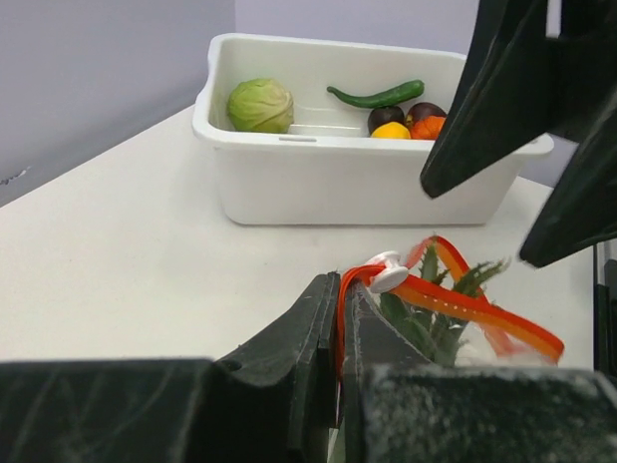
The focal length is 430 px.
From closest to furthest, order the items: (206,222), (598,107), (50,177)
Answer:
1. (598,107)
2. (206,222)
3. (50,177)

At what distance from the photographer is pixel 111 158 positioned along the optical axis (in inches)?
25.69

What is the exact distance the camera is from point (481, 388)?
32 millimetres

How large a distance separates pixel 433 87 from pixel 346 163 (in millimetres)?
344

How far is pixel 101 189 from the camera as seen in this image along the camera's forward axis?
60.1 cm

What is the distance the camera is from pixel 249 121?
0.65 metres

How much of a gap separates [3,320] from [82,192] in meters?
0.20

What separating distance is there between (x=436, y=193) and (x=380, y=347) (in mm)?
134

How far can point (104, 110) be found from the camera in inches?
27.46

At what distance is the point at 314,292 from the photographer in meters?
0.12

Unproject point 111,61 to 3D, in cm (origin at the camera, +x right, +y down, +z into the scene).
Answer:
(-29.1, -25.3, 67.7)

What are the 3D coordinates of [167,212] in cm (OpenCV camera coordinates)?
(-17.8, -2.5, 57.7)

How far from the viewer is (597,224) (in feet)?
0.47

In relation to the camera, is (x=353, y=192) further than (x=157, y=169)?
No

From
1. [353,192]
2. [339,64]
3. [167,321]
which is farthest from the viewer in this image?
[339,64]

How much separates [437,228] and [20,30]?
1.882 feet

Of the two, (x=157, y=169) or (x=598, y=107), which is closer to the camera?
(x=598, y=107)

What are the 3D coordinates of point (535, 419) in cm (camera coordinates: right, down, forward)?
(1.7, 1.4, 3.0)

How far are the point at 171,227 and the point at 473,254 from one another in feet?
1.28

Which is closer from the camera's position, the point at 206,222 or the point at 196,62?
the point at 206,222

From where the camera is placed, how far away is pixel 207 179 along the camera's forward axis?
63.4cm

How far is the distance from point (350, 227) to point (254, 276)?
150 mm

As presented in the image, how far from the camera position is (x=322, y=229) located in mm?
572
